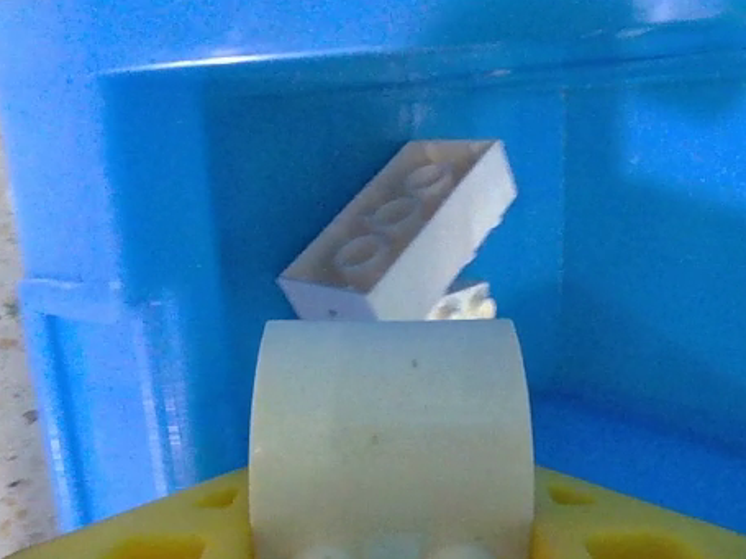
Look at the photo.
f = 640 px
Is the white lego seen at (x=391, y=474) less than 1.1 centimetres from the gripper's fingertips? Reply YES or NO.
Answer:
NO.
